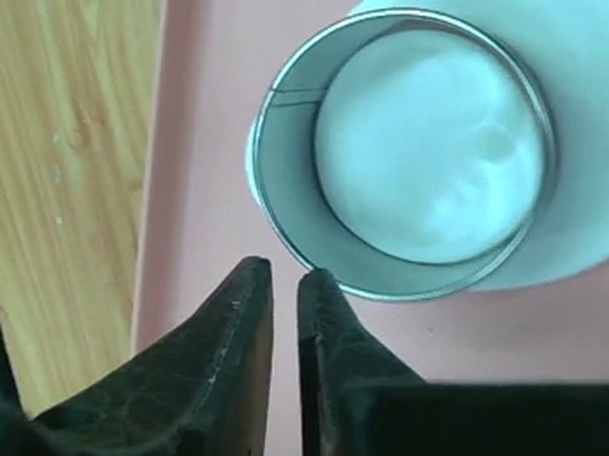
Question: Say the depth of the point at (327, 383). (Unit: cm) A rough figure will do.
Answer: ~9 centimeters

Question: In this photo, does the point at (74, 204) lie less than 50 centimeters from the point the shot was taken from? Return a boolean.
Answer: true

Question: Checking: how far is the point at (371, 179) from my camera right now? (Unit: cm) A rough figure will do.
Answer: ~21 centimeters

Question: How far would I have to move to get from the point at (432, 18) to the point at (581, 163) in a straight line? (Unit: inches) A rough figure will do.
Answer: ~2 inches

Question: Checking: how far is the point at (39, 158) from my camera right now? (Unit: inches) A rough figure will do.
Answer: ~10 inches

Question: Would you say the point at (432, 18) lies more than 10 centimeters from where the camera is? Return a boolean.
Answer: true

